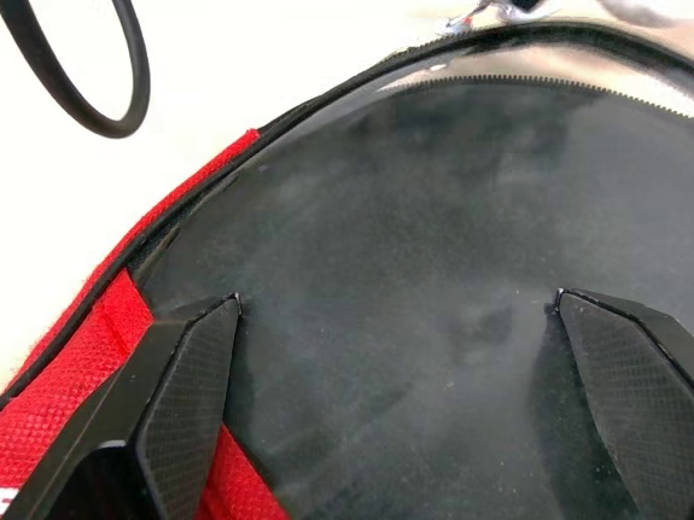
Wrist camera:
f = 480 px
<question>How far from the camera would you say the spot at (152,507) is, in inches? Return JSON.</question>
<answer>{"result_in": 2.5}</answer>
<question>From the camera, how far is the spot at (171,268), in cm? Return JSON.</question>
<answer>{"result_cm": 10.6}</answer>
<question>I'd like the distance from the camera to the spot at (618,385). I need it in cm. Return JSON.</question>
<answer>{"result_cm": 7.9}</answer>
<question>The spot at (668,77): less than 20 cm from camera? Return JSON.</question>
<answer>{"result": true}</answer>
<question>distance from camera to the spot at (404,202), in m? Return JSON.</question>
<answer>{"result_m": 0.116}</answer>
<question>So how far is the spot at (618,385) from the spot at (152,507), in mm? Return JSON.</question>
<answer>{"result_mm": 74}</answer>
